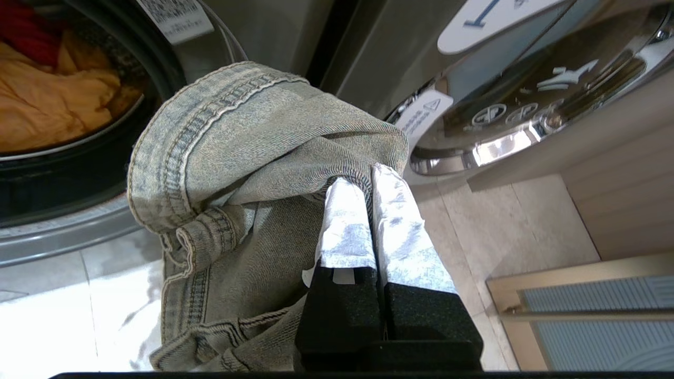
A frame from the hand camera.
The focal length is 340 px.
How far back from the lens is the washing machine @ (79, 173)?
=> roughly 20.1 in
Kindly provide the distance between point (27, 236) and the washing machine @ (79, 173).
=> roughly 4.3 in
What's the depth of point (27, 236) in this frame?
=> roughly 18.9 in
